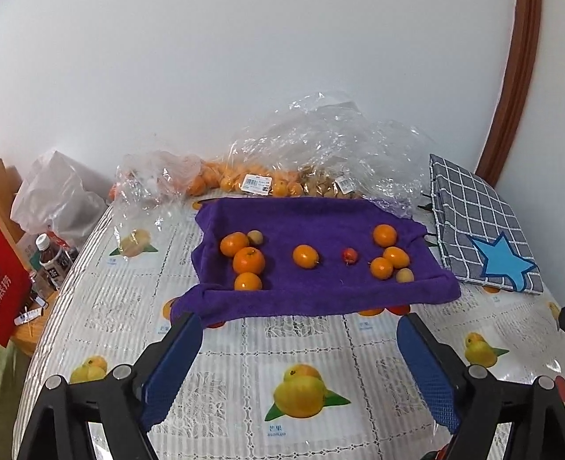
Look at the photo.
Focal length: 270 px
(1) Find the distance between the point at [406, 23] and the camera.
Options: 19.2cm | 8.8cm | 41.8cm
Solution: 41.8cm
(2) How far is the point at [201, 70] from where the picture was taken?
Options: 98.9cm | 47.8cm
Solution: 47.8cm
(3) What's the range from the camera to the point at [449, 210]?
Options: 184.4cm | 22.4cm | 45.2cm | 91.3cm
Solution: 45.2cm
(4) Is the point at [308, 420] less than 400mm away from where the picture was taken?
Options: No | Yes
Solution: Yes
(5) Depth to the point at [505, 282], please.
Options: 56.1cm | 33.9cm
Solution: 33.9cm
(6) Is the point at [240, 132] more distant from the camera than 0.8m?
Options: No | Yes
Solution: No
